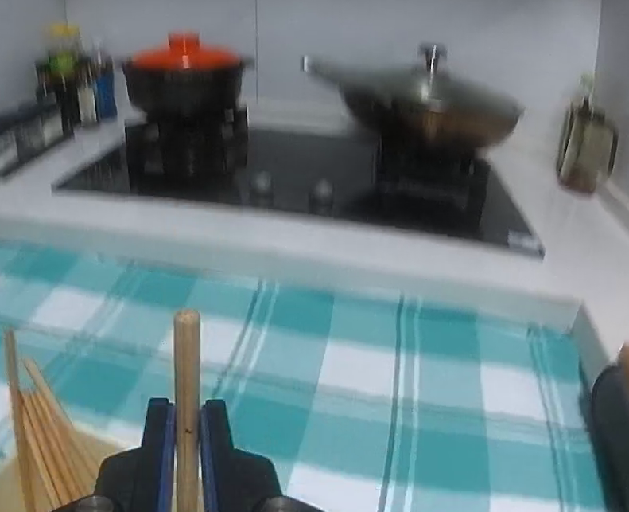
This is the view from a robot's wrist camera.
**From where this photo was taken, how far away is pixel (x=424, y=132) (cm)? Round it.**
68 centimetres from the camera.

**From where this photo was taken, how far away is pixel (x=394, y=58) (cm)? Round it.**
98 centimetres from the camera.

**From where this photo was taken, how far away is pixel (x=222, y=434) (cm)? Round it.**
10 centimetres from the camera.

**From where this photo was taken, how far away is pixel (x=506, y=189) (cm)? Round it.**
83 centimetres from the camera.

**From where this photo was taken, how far away is pixel (x=250, y=167) (cm)? Round it.**
79 centimetres from the camera.

**From where this photo was taken, how far away is pixel (x=369, y=439) (cm)? Round it.**
41 centimetres from the camera.

